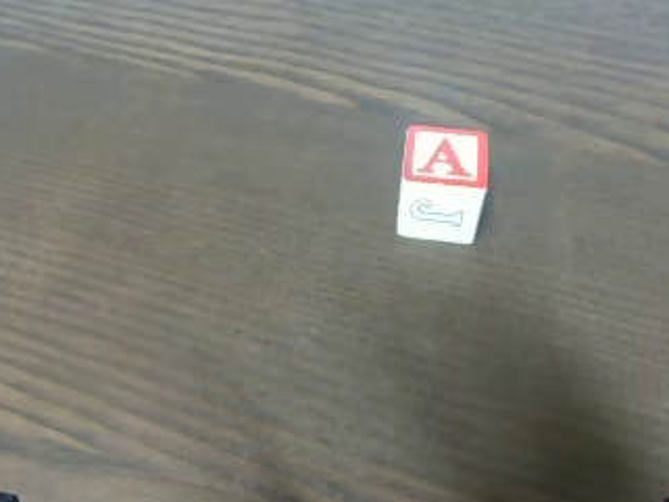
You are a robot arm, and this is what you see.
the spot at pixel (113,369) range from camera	22.8 cm
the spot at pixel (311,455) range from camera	20.8 cm
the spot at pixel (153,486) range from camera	20.2 cm
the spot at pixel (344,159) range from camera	29.1 cm
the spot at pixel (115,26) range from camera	35.4 cm
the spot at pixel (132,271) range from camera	25.3 cm
